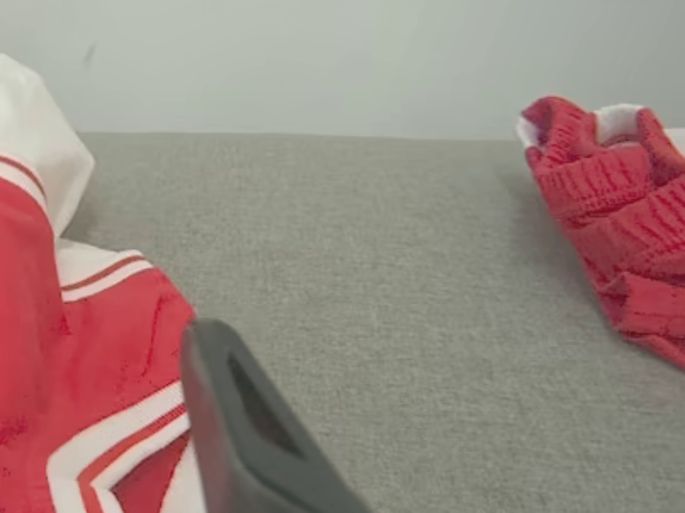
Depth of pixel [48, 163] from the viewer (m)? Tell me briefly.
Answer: From where the picture was taken, pixel [48, 163] is about 0.287 m away.
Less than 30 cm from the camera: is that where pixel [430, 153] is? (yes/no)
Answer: no
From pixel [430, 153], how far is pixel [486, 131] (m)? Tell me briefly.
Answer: The distance separating pixel [430, 153] and pixel [486, 131] is roughly 0.203 m.
